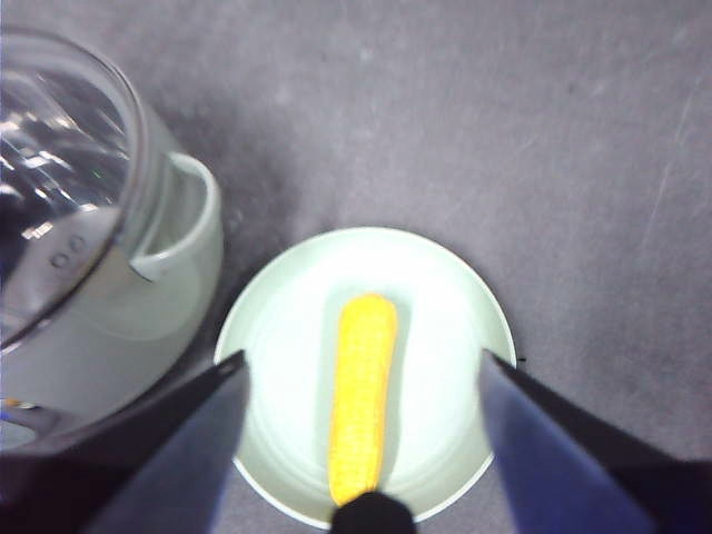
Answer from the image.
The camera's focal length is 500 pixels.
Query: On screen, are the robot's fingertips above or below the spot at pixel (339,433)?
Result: above
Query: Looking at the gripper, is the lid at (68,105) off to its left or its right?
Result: left
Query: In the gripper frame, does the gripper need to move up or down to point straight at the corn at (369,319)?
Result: down
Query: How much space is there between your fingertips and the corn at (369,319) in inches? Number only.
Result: 7.6
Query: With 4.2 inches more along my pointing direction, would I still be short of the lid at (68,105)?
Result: yes
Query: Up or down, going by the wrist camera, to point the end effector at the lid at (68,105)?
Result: up
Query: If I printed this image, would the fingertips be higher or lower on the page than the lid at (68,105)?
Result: lower
